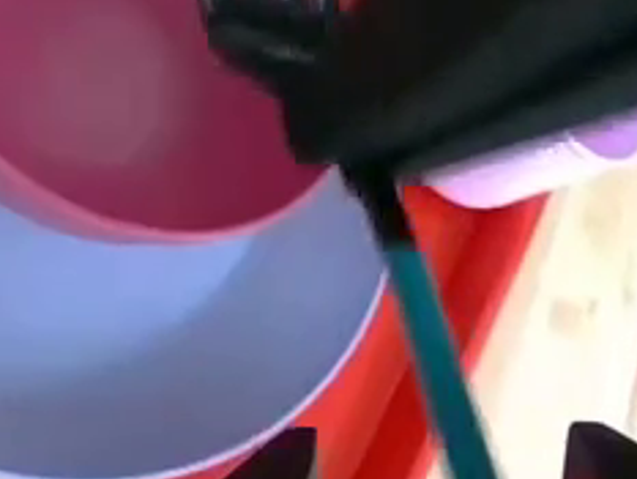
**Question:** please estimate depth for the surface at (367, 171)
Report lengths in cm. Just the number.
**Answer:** 11.7

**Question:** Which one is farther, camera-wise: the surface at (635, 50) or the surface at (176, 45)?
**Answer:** surface at (176, 45)

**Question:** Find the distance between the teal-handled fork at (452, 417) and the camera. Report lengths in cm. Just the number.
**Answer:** 10.0

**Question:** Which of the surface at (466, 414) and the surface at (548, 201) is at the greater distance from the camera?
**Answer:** surface at (548, 201)

